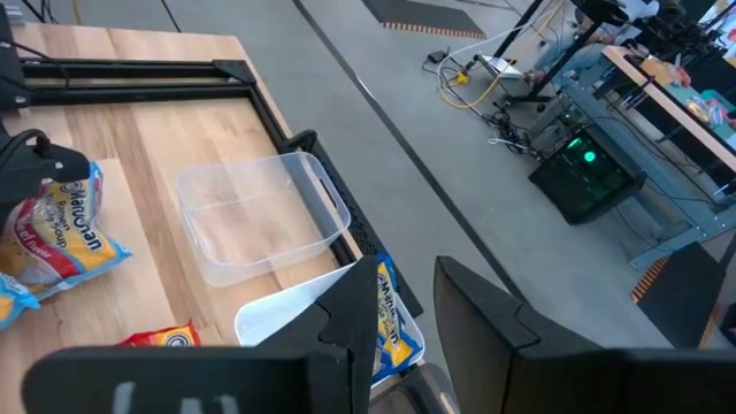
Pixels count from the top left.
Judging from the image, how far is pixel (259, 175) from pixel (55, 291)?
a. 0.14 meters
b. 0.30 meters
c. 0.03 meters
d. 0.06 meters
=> b
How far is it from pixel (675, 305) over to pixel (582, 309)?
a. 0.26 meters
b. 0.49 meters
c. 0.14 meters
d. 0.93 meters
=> d
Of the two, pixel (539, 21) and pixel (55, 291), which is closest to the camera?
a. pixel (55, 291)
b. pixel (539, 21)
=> a
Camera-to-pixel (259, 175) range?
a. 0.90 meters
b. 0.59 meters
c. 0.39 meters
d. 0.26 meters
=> b
